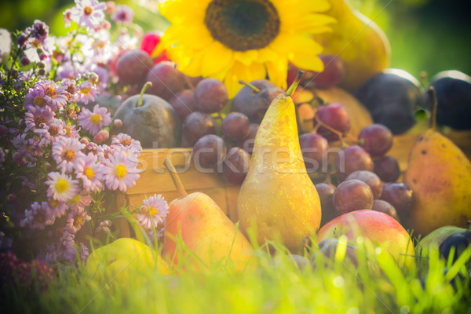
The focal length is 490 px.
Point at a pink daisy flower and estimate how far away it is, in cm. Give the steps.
Position in the image: (120, 172)
Opposite edges: (117, 151), (123, 191)
Size in the image = sqrt((123 - 117)**2 + (191 - 151)**2) = 40 px
True size ~ 2.4 cm
Depth = focal length * true size / size in the image = 490 * 2.4 / 40 = 29.4 cm
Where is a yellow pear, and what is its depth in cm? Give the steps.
Position in the image: (279, 182)
Opposite edges: (277, 96), (290, 250)
Size in the image = sqrt((290 - 277)**2 + (250 - 96)**2) = 155 px
True size ~ 9.9 cm
Depth = focal length * true size / size in the image = 490 * 9.9 / 155 = 31.3 cm
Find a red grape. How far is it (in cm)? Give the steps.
Position in the image: (352, 196)
Opposite edges: (333, 200), (372, 193)
Size in the image = sqrt((372 - 333)**2 + (200 - 193)**2) = 40 px
True size ~ 2.7 cm
Depth = focal length * true size / size in the image = 490 * 2.7 / 40 = 33.1 cm
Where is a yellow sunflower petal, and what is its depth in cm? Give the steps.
Position in the image: (216, 59)
Opposite edges: (202, 74), (227, 48)
Size in the image = sqrt((227 - 202)**2 + (74 - 48)**2) = 36 px
True size ~ 2.9 cm
Depth = focal length * true size / size in the image = 490 * 2.9 / 36 = 39.5 cm
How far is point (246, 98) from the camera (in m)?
0.368
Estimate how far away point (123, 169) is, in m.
0.294
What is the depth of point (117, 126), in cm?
34.3
